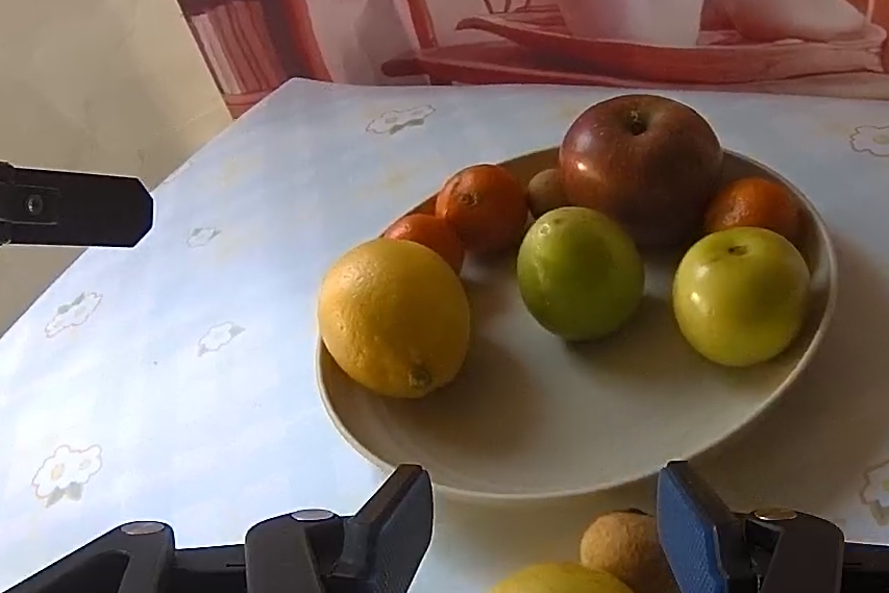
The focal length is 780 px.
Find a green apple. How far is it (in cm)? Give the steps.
Pixel: (744, 280)
Opposite edges: (741, 227), (741, 366)
Size in the image = 366 - 227 = 139 px
Physical size ≈ 4.5 cm
Distance = focal length × physical size / size in the image = 780 × 4.5 / 139 = 25.3 cm
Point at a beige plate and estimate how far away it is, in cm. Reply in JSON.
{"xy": [541, 417], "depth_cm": 26.9}
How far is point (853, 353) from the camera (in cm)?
26.0
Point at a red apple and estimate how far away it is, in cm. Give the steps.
Pixel: (640, 158)
Opposite edges: (564, 136), (712, 194)
Size in the image = √((712 - 564)² + (194 - 136)²) = 159 px
Physical size ≈ 6.2 cm
Distance = focal length × physical size / size in the image = 780 × 6.2 / 159 = 30.4 cm
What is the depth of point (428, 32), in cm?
64.8
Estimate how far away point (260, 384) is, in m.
0.329
